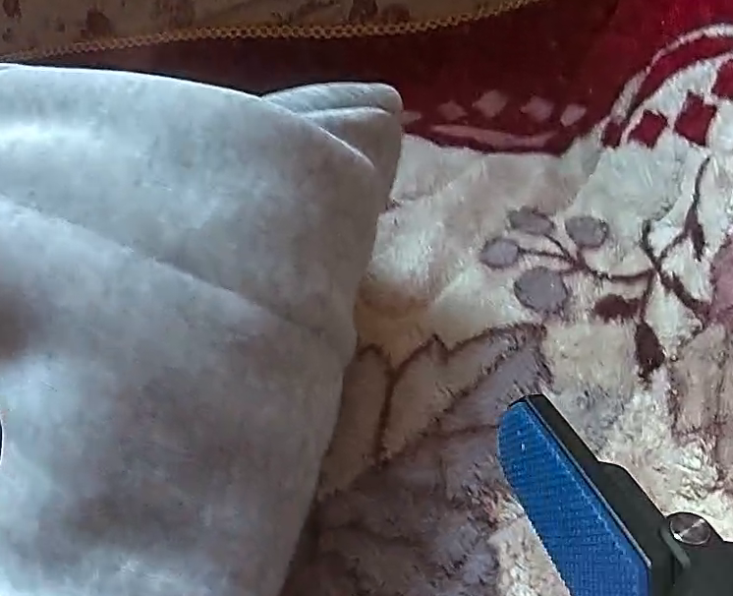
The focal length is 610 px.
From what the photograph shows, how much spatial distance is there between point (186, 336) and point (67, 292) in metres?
0.033

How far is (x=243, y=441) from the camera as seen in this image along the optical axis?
151 mm

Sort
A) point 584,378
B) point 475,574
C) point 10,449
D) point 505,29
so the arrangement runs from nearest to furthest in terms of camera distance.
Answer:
point 10,449
point 475,574
point 584,378
point 505,29

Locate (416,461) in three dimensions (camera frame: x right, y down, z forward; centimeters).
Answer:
(2.0, 6.2, 22.2)

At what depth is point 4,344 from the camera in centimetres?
13.7

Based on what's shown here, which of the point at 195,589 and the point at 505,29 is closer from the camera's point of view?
the point at 195,589

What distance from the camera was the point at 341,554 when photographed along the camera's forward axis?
20.5cm

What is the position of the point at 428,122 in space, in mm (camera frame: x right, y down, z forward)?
(41, -107, 362)

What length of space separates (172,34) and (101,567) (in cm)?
40.6

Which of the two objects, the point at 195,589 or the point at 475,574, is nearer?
the point at 195,589

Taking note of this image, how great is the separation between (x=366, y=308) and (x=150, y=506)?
147 millimetres

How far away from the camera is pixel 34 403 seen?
5.31 inches

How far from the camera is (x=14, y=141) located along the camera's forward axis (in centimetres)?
15.7

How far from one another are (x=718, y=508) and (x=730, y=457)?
0.069 feet

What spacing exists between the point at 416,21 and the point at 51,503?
15.40 inches

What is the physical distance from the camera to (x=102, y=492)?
0.133 m

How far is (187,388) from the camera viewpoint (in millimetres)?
144

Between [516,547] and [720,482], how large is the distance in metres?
0.091

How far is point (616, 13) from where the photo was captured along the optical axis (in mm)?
330

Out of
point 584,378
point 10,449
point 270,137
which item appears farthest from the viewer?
point 584,378

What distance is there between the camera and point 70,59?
43.0 centimetres

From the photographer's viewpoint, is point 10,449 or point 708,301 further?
point 708,301

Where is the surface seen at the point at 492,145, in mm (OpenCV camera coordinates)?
(76, -87, 341)
